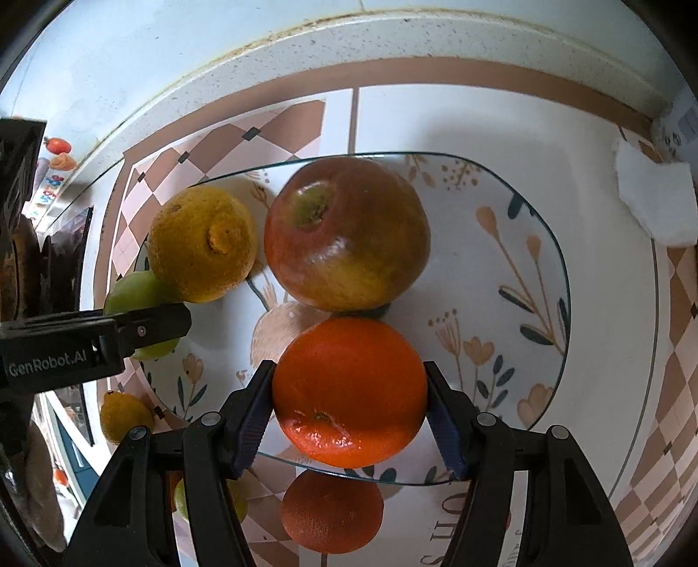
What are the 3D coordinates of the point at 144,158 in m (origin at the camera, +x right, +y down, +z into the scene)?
(-0.245, -0.166, 0.225)

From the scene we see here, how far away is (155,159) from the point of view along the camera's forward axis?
216 millimetres

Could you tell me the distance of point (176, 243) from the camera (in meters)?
0.10

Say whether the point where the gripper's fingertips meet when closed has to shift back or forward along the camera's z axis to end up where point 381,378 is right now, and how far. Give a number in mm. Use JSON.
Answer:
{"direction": "back", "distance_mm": 44}

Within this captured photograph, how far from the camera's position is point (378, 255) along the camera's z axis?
0.09 m

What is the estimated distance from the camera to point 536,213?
9.6cm

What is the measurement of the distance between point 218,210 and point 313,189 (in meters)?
0.06

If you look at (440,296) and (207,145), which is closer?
(440,296)

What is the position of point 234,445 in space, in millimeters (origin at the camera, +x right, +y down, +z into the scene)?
(-33, 44, 66)

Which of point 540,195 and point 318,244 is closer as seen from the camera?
point 318,244

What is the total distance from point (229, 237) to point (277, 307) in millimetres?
52

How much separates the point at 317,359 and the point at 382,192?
61mm

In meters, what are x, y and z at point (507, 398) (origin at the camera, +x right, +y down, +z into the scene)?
(0.076, 0.049, 0.105)

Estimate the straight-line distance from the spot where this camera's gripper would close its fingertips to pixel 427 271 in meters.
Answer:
0.06

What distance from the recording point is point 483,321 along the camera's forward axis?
11.9cm

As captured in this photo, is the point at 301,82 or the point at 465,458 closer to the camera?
the point at 465,458

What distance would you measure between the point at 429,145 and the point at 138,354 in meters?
0.21

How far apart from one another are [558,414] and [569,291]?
0.254 feet

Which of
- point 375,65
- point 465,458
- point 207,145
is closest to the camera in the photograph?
point 465,458

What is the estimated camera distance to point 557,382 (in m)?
0.09

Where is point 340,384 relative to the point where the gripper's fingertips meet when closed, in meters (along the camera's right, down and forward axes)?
(-0.003, -0.008, -0.044)

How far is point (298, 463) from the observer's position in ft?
0.39

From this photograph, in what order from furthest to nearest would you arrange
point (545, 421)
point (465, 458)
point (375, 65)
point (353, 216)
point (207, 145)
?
1. point (207, 145)
2. point (375, 65)
3. point (545, 421)
4. point (353, 216)
5. point (465, 458)

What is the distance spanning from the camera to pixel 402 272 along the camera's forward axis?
0.09 metres

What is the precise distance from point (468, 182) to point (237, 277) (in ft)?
0.40

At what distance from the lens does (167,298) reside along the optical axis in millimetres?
129

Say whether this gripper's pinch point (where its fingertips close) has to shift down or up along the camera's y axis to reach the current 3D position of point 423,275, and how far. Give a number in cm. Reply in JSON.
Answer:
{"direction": "up", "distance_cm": 4.7}
